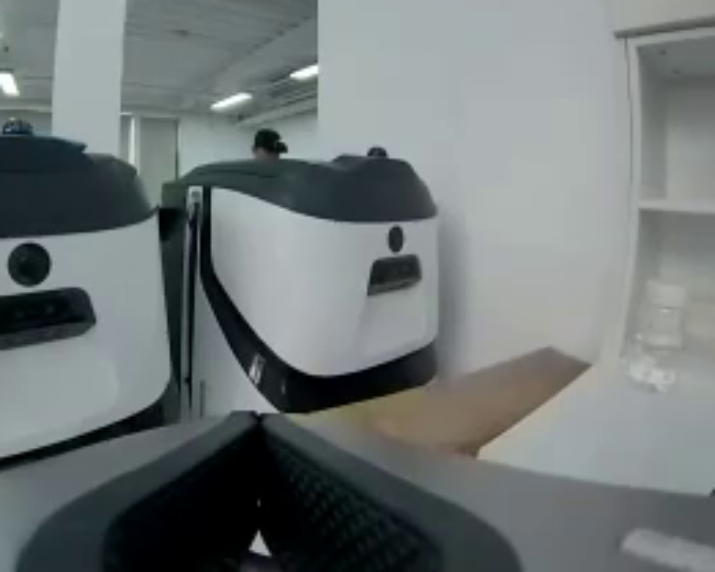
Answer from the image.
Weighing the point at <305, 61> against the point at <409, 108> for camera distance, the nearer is the point at <409, 108>.
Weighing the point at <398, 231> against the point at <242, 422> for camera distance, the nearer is the point at <242, 422>.
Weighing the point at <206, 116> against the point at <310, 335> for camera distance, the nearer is the point at <310, 335>.
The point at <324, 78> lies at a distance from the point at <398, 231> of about 962 mm.
